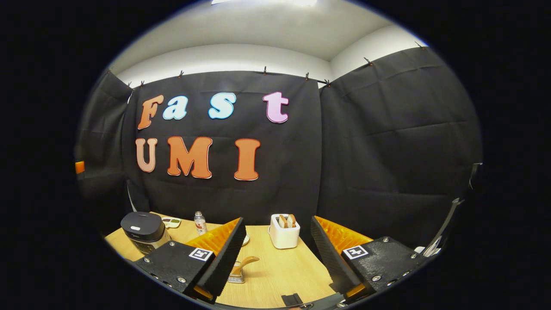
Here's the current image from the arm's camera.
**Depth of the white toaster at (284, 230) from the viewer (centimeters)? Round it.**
about 56 centimeters

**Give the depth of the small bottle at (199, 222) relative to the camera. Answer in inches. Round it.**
about 23 inches

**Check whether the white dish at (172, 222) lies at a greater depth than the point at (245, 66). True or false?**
false

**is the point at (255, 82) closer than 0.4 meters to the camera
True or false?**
false

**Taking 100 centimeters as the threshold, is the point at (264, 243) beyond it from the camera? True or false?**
false

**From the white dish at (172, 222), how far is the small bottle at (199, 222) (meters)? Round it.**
about 0.35 meters

